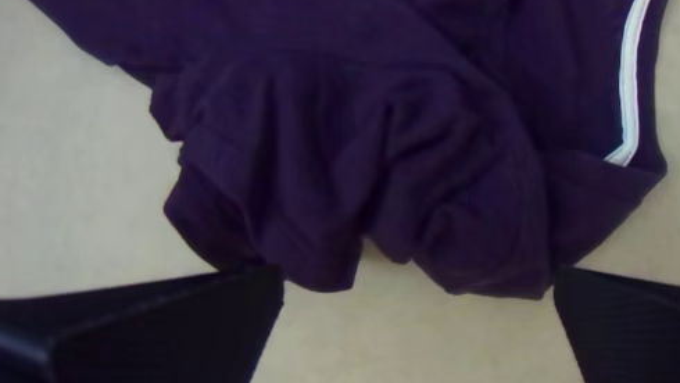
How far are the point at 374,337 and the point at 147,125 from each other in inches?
6.33

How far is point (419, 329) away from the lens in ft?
0.73

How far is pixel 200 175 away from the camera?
0.606ft

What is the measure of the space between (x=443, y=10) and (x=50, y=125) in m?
0.24

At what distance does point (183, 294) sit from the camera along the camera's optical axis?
0.244ft

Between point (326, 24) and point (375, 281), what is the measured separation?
0.399 ft

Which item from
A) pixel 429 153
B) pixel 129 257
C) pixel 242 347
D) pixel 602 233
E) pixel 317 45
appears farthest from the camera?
pixel 129 257

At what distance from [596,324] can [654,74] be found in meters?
0.16

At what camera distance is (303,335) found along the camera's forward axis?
23.4cm

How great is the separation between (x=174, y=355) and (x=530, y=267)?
0.463 feet

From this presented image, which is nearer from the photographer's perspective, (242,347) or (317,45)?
(242,347)

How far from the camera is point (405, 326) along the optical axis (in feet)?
0.73

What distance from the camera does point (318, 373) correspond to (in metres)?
0.23

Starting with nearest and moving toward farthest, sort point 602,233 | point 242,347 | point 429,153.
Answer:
point 242,347 < point 429,153 < point 602,233

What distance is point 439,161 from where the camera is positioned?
0.16m

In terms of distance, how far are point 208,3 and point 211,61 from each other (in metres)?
0.04

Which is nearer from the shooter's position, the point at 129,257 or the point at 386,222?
the point at 386,222

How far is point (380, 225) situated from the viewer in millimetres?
169

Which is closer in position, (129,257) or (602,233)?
(602,233)

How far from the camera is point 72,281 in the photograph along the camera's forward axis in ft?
0.86

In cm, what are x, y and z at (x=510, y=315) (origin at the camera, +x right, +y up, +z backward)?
(7.9, -6.1, -21.3)

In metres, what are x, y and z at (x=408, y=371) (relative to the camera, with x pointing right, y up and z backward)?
(0.032, -0.090, -0.225)

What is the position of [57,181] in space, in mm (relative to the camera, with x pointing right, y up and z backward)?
(-178, 3, -260)
